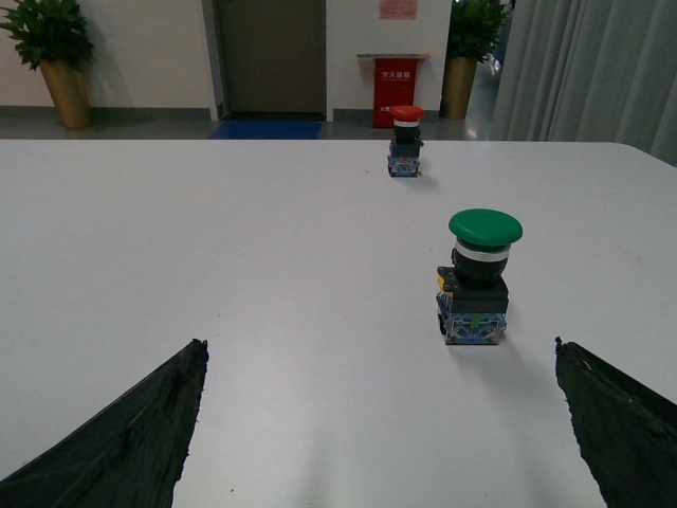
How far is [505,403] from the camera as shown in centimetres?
21.7

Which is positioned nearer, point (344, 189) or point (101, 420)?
point (101, 420)

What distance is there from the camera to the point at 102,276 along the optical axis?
31.8 cm

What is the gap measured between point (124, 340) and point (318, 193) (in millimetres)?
256

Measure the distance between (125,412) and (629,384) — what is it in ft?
0.311

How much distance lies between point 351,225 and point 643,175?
0.392 m

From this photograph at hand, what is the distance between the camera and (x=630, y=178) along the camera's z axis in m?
0.503

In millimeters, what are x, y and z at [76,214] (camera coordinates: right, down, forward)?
(-259, -44, 412)

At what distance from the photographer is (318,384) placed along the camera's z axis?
0.748 ft

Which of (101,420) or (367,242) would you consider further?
(367,242)

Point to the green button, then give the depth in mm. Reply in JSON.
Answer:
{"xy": [481, 277], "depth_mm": 224}

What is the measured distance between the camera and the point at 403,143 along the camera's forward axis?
478 mm

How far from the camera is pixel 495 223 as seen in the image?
22.1 cm

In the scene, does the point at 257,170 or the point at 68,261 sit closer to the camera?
the point at 68,261

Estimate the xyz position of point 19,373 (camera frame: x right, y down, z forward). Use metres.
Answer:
(-0.180, 0.065, 0.235)

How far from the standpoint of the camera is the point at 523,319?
275 mm

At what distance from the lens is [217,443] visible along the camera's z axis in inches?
7.75

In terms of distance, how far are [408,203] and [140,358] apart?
0.288m
